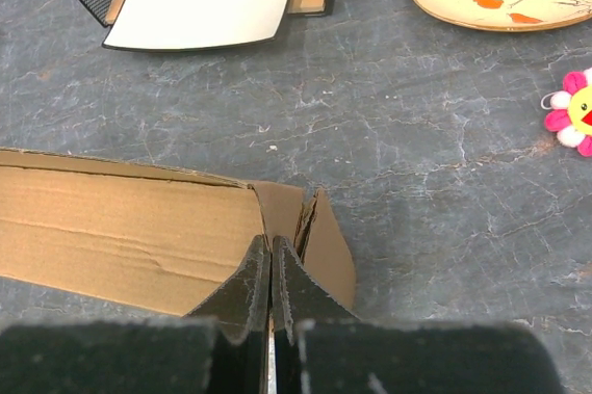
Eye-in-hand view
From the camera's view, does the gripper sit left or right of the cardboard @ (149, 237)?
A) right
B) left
A) right
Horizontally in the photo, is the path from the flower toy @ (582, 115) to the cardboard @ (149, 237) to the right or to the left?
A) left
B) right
A) left
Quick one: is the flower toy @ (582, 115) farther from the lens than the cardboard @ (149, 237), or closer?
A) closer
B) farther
B) farther
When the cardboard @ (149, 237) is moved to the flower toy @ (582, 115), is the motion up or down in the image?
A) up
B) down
A) up
